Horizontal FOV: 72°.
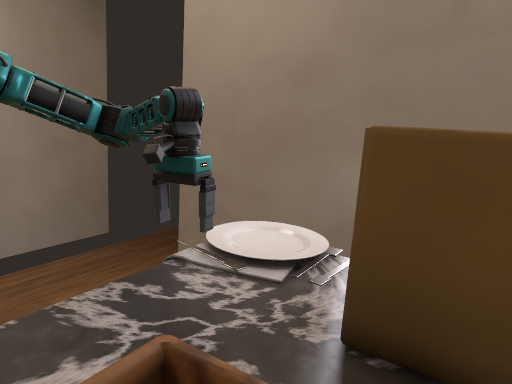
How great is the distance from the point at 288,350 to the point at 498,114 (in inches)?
57.05

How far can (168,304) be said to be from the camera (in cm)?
52.4

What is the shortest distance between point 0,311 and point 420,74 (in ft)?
7.682

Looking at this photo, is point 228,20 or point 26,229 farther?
point 26,229

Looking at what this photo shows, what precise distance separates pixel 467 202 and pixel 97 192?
3070mm

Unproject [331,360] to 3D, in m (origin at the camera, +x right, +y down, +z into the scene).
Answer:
(0.091, 0.202, 0.420)

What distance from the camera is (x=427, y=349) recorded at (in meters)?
0.395

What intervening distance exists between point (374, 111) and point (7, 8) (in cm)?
237.8

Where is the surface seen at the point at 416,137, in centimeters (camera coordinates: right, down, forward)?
(17.2, -5.8, 37.5)

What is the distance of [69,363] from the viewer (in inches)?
15.19

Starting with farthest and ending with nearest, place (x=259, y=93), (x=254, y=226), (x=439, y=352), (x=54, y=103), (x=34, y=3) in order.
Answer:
(x=34, y=3) > (x=259, y=93) > (x=254, y=226) > (x=54, y=103) > (x=439, y=352)

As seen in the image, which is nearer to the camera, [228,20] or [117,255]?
[228,20]

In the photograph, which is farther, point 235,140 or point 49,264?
point 49,264

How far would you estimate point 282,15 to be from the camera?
1.857 metres

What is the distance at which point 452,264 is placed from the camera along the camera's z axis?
371 millimetres

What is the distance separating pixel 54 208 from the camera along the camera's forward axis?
8.866 feet

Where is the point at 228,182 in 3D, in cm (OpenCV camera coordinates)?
(-17.1, -5.9, 217.8)

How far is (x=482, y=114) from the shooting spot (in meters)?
1.442

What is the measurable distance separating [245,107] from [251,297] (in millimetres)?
1627

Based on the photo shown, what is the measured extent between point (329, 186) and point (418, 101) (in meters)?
0.573

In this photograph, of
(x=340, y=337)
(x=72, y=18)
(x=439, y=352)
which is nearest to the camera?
(x=439, y=352)

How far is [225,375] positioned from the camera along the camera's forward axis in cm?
25.8

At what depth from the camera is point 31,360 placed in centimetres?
38.7
